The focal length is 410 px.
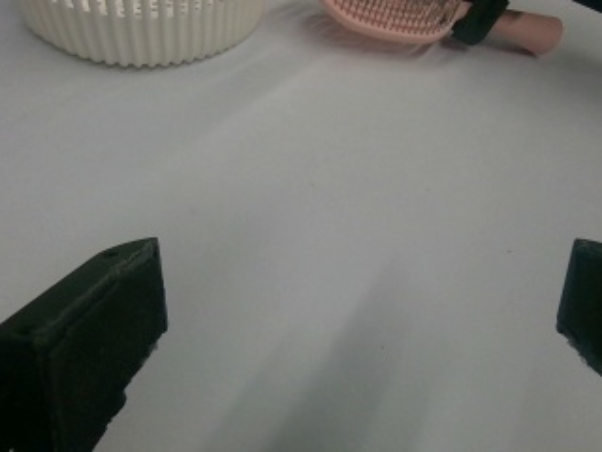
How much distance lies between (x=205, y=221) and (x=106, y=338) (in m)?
0.117

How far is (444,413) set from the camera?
0.488 ft

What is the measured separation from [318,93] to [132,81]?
10.8 cm

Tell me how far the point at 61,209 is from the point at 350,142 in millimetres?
147

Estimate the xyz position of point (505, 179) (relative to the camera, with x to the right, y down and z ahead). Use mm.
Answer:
(122, -28, 236)

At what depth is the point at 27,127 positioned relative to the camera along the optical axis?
201mm

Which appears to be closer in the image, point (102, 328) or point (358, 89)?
point (102, 328)

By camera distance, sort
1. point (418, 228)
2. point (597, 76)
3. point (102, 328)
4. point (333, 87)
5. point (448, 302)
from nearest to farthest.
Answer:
point (102, 328)
point (448, 302)
point (418, 228)
point (333, 87)
point (597, 76)

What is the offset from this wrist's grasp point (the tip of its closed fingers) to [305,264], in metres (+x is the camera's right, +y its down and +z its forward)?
(-0.014, 0.009, 0.067)

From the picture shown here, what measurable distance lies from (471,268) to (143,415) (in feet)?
0.494

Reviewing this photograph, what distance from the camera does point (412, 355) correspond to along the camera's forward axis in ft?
0.529

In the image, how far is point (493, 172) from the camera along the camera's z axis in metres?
0.238

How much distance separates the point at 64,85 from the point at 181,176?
0.087 m

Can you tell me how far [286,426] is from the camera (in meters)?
0.139

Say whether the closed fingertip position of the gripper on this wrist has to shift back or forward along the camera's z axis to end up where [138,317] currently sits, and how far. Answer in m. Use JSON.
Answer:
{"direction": "back", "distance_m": 0.033}

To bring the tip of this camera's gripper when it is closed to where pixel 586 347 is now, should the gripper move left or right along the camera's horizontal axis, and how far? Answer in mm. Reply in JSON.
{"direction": "right", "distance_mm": 40}

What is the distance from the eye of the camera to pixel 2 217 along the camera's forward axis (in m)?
0.171

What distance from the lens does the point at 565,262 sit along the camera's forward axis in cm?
20.4

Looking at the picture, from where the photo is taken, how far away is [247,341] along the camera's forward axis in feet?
0.508

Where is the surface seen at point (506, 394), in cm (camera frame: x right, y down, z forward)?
(8.2, 6.7, 15.7)

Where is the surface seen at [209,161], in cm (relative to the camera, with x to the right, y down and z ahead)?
(-4.5, -3.2, 20.7)

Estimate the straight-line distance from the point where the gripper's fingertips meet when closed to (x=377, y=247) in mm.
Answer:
81

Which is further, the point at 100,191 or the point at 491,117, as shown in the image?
the point at 491,117

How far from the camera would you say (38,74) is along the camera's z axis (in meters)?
0.224

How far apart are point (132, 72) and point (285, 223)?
0.132 m

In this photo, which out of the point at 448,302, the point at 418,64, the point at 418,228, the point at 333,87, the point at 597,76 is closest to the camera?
the point at 448,302

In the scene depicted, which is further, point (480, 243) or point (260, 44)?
point (260, 44)
